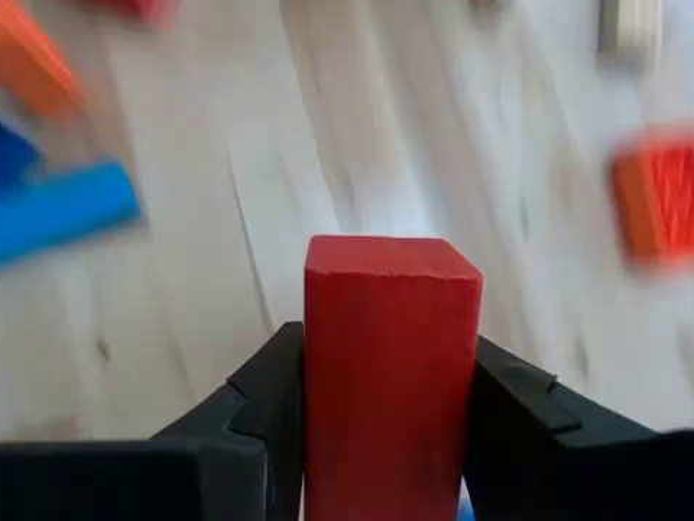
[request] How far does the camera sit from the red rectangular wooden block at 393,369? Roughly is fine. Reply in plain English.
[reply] The depth is 3 inches.
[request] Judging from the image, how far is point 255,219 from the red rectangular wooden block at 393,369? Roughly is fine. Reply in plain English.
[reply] Roughly 6 inches in a straight line.
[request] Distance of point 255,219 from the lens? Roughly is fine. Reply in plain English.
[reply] About 9 inches.
